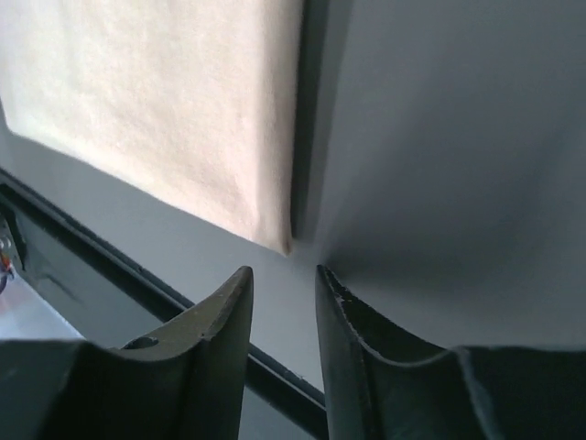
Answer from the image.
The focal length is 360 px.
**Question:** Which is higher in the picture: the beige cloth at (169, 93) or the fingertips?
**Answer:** The beige cloth at (169, 93)

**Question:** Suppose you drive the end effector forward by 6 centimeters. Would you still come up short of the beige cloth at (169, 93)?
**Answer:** No

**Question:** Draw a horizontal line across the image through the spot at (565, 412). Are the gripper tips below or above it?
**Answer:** Above

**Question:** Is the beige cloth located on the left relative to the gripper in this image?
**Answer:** Yes

